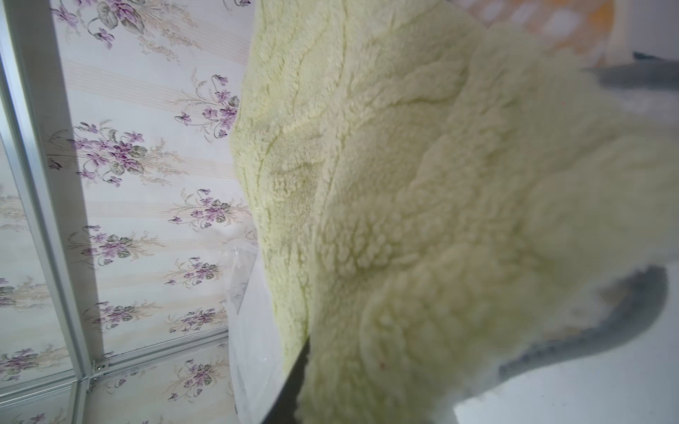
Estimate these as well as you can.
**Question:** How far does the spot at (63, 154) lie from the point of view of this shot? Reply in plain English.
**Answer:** Along the camera's viewing axis, the spot at (63, 154) is 39.0 cm out.

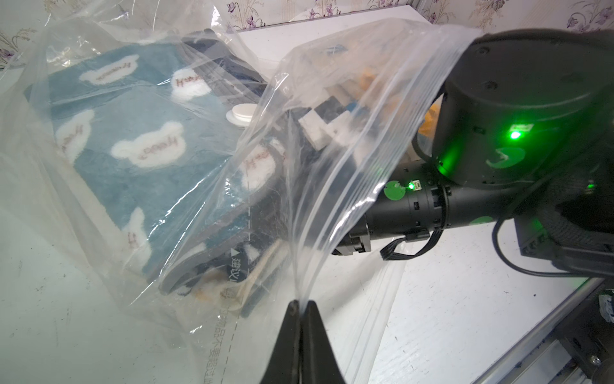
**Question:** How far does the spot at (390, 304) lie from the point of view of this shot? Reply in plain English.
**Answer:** Along the camera's viewing axis, the spot at (390, 304) is 27.4 cm out.

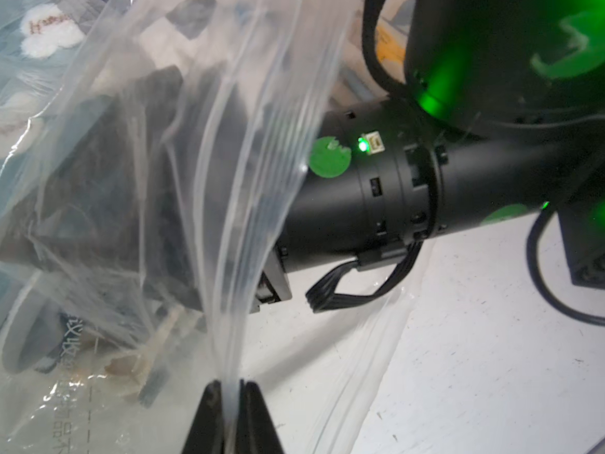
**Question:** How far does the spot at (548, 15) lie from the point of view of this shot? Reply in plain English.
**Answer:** Along the camera's viewing axis, the spot at (548, 15) is 9.0 cm out.

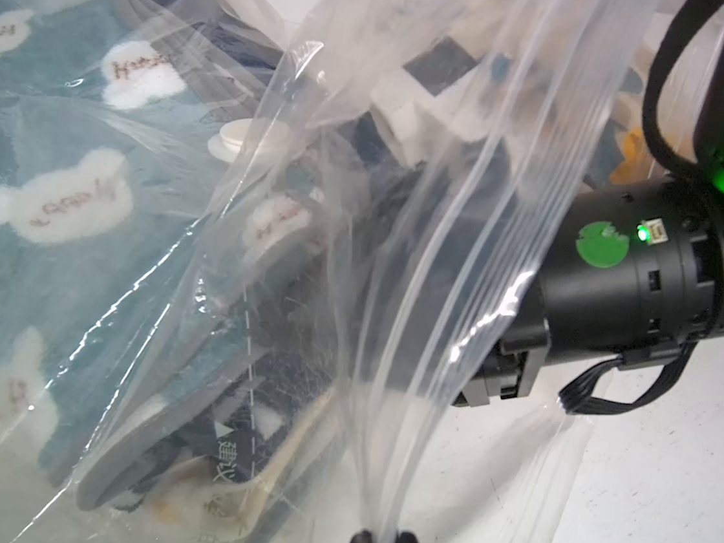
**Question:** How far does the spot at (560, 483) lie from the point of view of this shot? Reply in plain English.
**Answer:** Along the camera's viewing axis, the spot at (560, 483) is 26.9 cm out.

